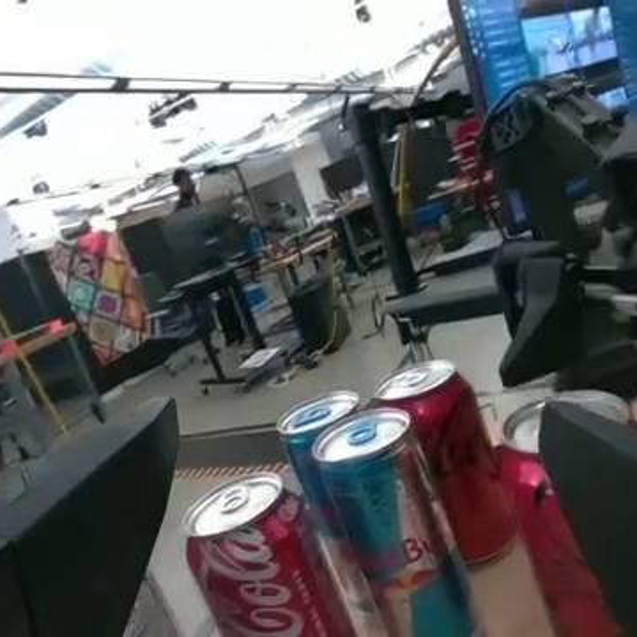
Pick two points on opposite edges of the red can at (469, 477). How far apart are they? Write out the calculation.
Actual size ≈ 12.9 cm
Edge pixels: (409, 367), (507, 545)
Size in the image = √((507 − 409)² + (545 − 367)²) = 203 px
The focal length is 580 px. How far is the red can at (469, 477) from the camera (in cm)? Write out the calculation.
Depth = focal length × actual size ÷ size in the image = 580 × 12.9 ÷ 203 = 36.9 cm
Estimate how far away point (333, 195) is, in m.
5.43
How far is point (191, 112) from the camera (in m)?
5.12
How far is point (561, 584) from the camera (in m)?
0.25
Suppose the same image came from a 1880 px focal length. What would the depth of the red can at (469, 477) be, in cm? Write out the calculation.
Depth = focal length × actual size ÷ size in the image = 1880 × 12.9 ÷ 203 = 119.5 cm
